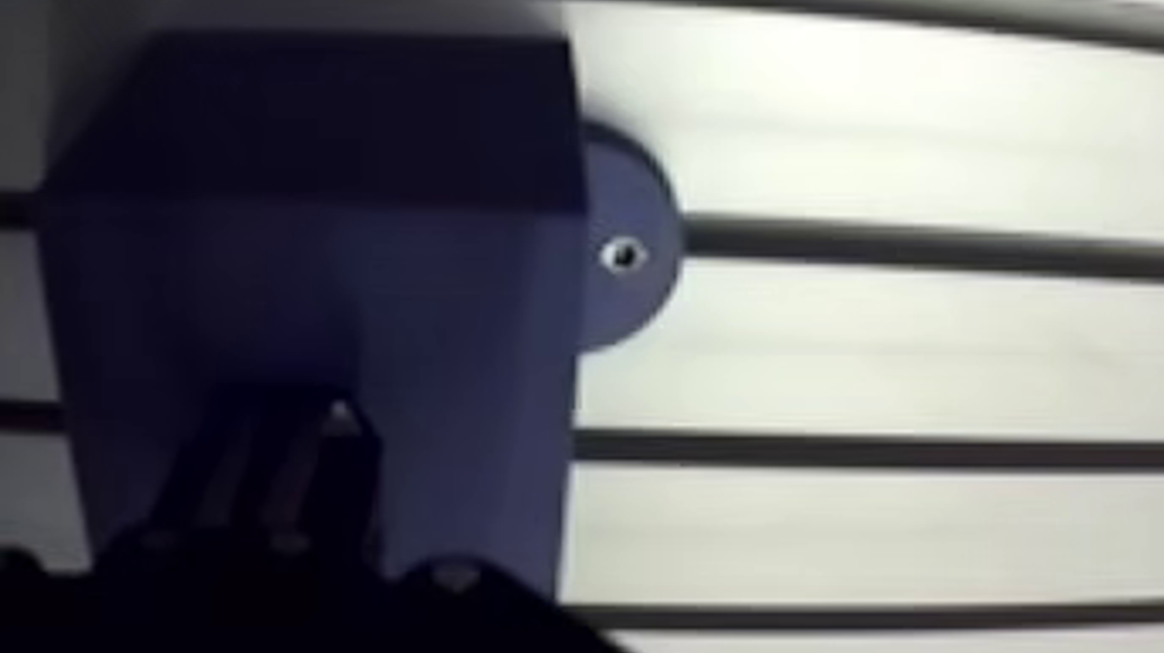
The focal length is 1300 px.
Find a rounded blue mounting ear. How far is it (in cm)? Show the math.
Pixel: (634, 262)
Opposite edges: (631, 334), (635, 144)
Size in pixels = √((635 − 631)² + (334 − 144)²) = 190 px
Physical size ≈ 3.6 cm
Depth = focal length × physical size / size in pixels = 1300 × 3.6 / 190 = 24.6 cm
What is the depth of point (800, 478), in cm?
27.5
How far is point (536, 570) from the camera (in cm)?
19.3
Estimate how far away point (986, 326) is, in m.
0.254
